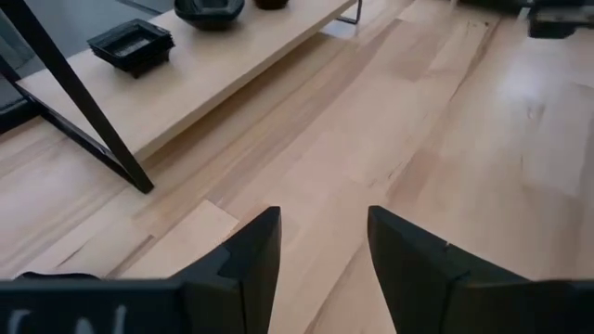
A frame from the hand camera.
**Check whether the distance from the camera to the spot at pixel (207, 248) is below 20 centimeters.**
nope

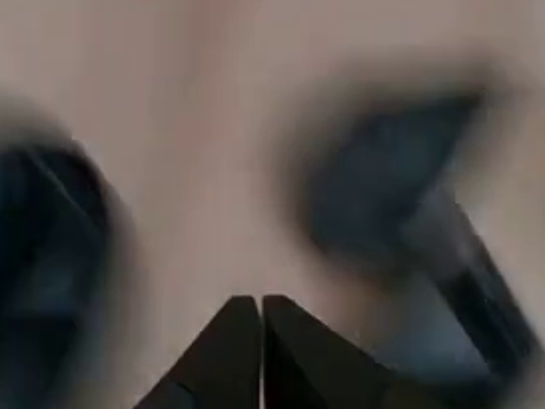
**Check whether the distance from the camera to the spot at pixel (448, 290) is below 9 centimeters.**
nope

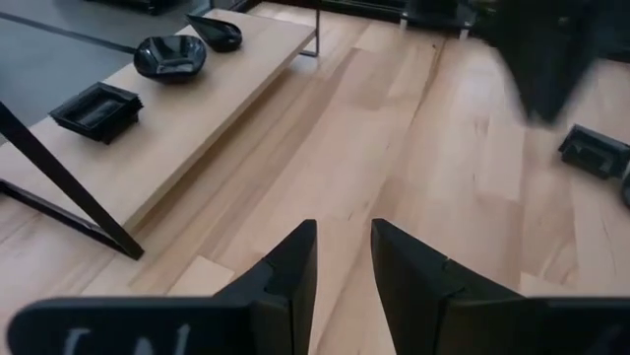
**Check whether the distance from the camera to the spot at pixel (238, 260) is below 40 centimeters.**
yep

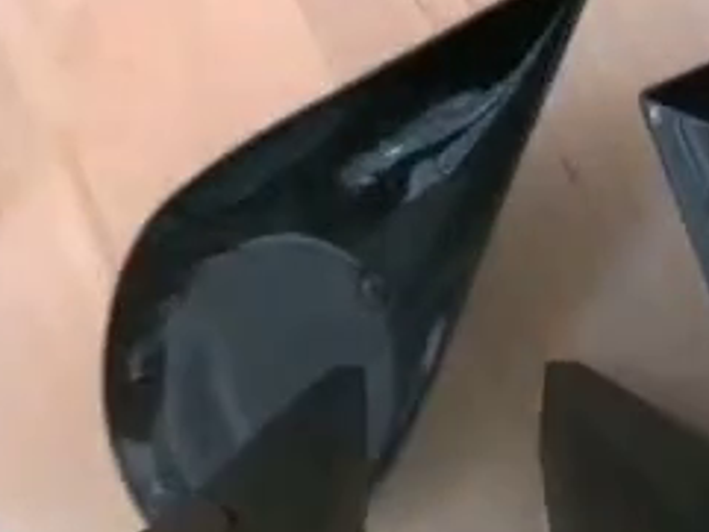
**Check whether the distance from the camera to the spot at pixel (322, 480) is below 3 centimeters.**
nope

